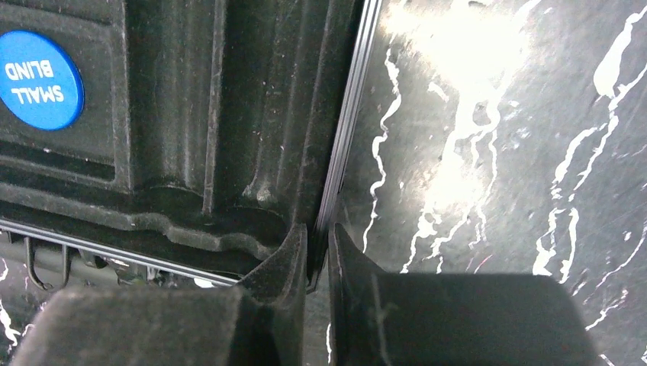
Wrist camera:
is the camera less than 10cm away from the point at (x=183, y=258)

no

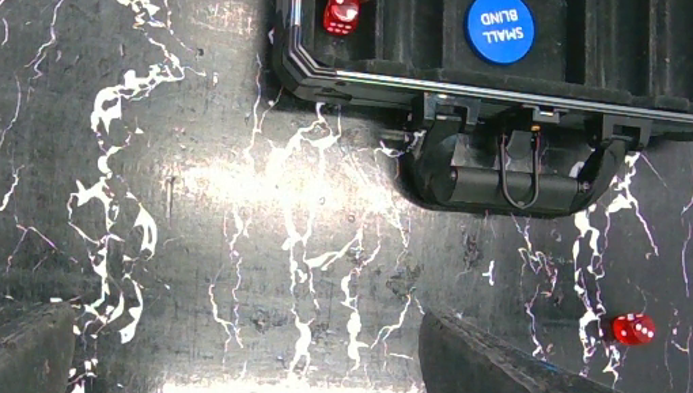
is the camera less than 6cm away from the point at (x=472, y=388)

no

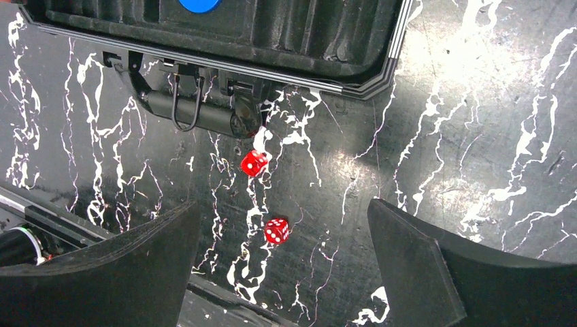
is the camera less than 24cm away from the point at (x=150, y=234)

yes

